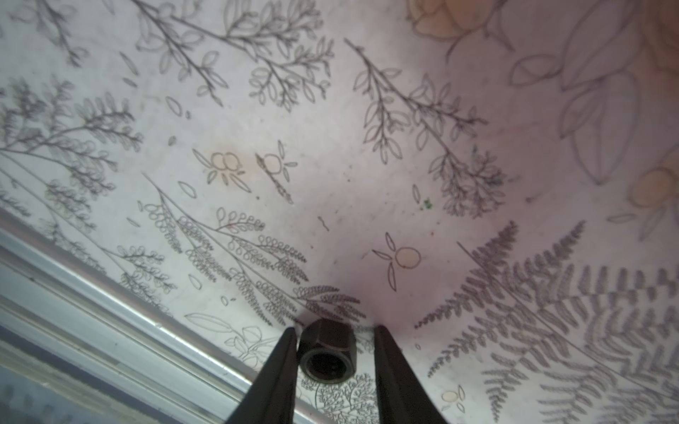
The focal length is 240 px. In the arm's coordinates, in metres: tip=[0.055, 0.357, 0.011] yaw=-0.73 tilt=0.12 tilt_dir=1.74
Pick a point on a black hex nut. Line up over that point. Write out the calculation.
Black hex nut: pixel (326, 352)
Where the gripper would land: (337, 343)
Error right in the image ≈ -0.003 m
Error up in the image ≈ 0.002 m
Image right, in the arm's axes = (cos(yaw), sin(yaw)) = (cos(-0.73), sin(-0.73)) = (0.745, -0.667)
Image up, in the arm's axes = (-sin(yaw), cos(yaw)) = (0.667, 0.745)
Move = error right · image right + error up · image up = -0.003 · (0.745, -0.667) + 0.002 · (0.667, 0.745) = (-0.001, 0.003) m
Goal = tip + move = (0.055, 0.357) + (-0.001, 0.003) = (0.054, 0.360) m
Length of the move = √((-0.001)² + 0.003²) = 0.003 m
Lined up to begin with (within 0.02 m)? 0.003 < 0.02, so yes
